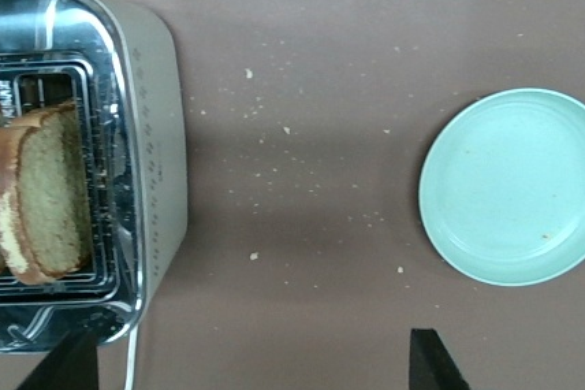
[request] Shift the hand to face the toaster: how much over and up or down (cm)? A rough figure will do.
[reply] 15 centimeters to the left, 11 centimeters up
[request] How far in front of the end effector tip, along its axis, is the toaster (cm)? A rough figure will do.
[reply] 17 centimeters
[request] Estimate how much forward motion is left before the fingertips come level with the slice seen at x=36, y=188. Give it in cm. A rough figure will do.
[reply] 15 centimeters
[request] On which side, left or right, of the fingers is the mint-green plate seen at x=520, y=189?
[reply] right
